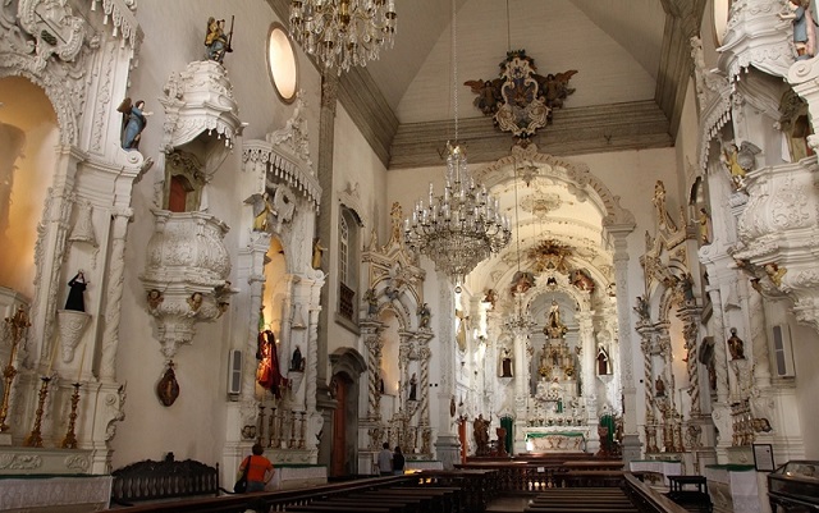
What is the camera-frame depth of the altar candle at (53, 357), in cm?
704.3
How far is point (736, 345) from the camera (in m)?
9.289
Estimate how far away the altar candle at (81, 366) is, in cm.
722.7
